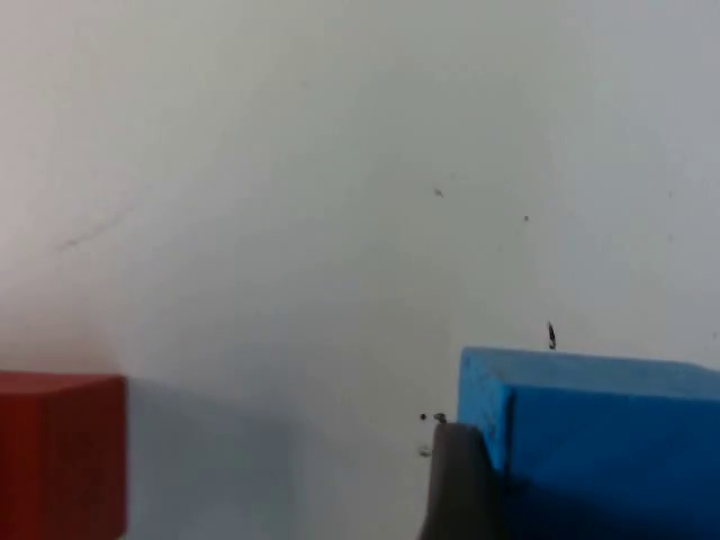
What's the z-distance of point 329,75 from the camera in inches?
around 8.7 in
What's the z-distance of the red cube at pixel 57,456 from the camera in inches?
around 7.2 in
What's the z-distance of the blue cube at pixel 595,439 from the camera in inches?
around 4.0 in
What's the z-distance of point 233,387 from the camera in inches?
around 8.8 in
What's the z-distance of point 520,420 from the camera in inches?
around 4.1 in
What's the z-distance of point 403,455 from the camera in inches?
around 8.5 in
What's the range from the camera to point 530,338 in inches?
around 8.4 in
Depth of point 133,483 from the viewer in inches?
around 8.9 in
